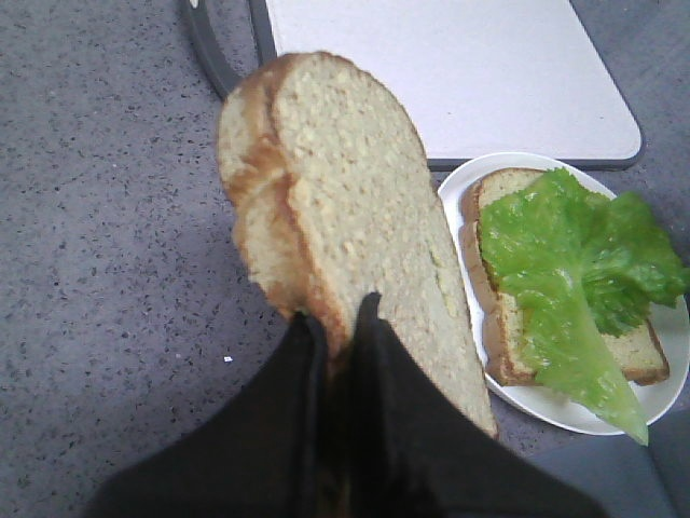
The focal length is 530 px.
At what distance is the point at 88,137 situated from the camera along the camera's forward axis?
0.293 metres

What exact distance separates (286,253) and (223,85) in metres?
0.242

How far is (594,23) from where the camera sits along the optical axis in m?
0.523

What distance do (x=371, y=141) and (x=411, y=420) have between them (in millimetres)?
95

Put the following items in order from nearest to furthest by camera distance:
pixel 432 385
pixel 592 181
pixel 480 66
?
1. pixel 432 385
2. pixel 592 181
3. pixel 480 66

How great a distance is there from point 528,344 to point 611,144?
0.224m

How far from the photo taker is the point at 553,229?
0.311 m

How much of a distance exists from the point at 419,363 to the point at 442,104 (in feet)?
0.930

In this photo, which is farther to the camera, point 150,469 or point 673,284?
point 673,284

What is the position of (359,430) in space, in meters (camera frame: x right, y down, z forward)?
(0.003, 0.036, 0.099)

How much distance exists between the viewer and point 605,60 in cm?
49.6

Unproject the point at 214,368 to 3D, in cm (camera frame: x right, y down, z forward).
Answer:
(-6.4, 6.4, 25.6)

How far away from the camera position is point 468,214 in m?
0.332

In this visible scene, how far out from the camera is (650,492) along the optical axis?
0.296 metres

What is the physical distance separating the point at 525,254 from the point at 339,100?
0.642 ft

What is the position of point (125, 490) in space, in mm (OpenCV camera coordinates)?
(-23, 27, 56)

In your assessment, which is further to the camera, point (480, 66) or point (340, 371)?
point (480, 66)

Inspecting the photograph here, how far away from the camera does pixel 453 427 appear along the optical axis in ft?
0.251

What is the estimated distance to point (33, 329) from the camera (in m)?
0.240

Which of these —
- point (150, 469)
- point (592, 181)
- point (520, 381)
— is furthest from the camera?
point (592, 181)

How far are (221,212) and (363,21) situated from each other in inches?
8.00

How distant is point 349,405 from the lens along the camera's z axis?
11.0 cm

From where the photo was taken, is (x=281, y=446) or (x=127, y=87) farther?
(x=127, y=87)
